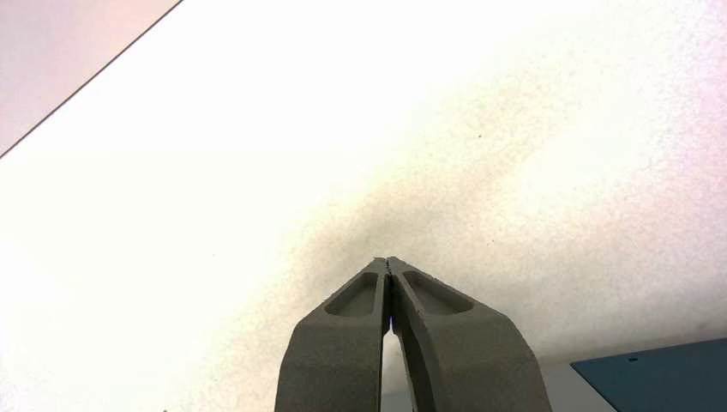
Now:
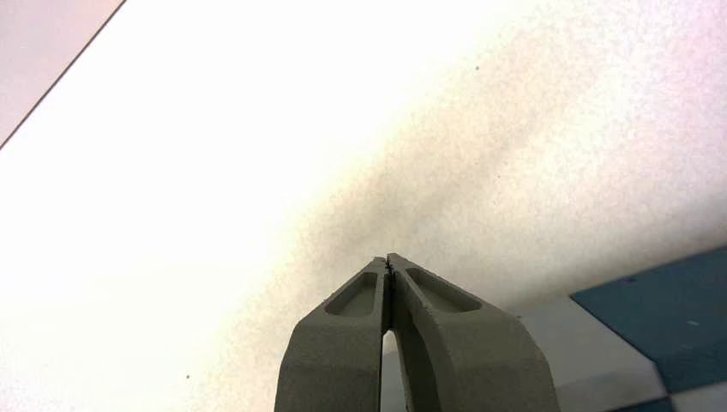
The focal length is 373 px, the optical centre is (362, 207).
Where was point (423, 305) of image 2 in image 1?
on the gripper
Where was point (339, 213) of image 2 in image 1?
[337, 233]
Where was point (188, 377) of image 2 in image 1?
[172, 395]
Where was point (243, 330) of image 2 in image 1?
[234, 347]
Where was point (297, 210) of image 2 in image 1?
[295, 229]
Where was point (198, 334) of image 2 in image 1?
[186, 350]
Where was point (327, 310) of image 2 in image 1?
on the gripper
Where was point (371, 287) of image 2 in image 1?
on the gripper
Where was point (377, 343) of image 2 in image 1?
on the gripper
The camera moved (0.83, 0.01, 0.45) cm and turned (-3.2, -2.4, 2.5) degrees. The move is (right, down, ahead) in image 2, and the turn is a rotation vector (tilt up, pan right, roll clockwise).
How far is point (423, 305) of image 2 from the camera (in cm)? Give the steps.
Same point in image 1: it moves with the camera, so can't triangulate
Estimated depth: about 9.2 cm
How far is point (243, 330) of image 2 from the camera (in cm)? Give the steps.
Same point in image 1: (234, 347)
Lens distortion: small
With the camera's turn undone = (234, 347) rotated by (3.2, 2.4, -2.5) degrees = (259, 327)
Shift in x = 259 - 243 = 16 px
Pixels from centre = 259 - 362 = -103 px
Depth = (focal length * move right - pixels from centre * move ahead) / shift = (373 * 0.83 - (-103) * 0.45) / 16 = (309.59 - (-46.35)) / 16 = 355.94 / 16 = 22.2 cm
